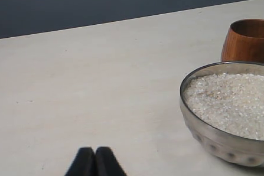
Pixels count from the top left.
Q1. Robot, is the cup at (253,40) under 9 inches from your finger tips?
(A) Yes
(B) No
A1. B

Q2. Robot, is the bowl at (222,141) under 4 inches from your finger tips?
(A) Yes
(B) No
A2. B

